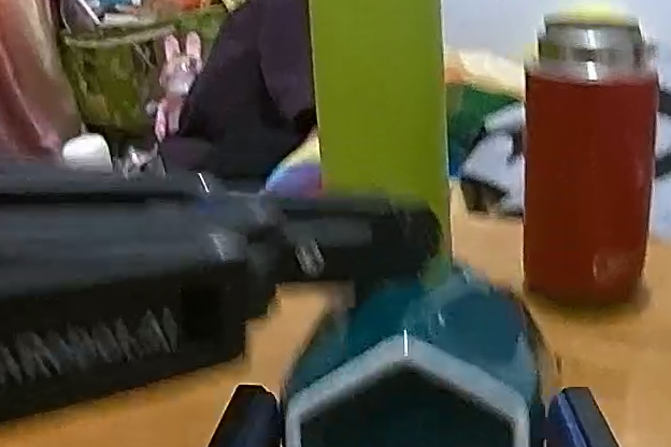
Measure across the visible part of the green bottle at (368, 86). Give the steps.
True size ≈ 6.1 cm
Endpoints: (314, 90), (443, 81)
Size in the image = sqrt((443 - 314)^2 + (90 - 81)^2) = 129 px
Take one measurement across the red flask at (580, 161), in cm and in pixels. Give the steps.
True size ≈ 5.8 cm
Endpoints: (525, 161), (654, 163)
Size in the image = sqrt((654 - 525)^2 + (163 - 161)^2) = 129 px
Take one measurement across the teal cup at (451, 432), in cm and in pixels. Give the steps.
True size ≈ 4.3 cm
Endpoints: (285, 432), (542, 432)
Size in the image = 542 - 285 = 257 px
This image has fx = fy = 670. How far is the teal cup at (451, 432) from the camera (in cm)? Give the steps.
Distance from the camera = focal length * true size / size in the image = 670 * 4.3 / 257 = 11.2 cm
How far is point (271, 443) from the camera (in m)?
0.106
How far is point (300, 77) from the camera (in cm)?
100.9
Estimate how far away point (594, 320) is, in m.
0.288
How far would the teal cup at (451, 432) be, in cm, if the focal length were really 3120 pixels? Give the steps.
Distance from the camera = focal length * true size / size in the image = 3120 * 4.3 / 257 = 52.2 cm
